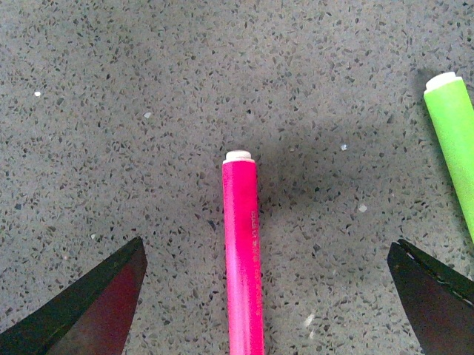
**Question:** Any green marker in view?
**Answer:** yes

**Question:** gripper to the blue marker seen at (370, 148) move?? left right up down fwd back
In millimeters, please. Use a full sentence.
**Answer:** I don't see a blue marker.

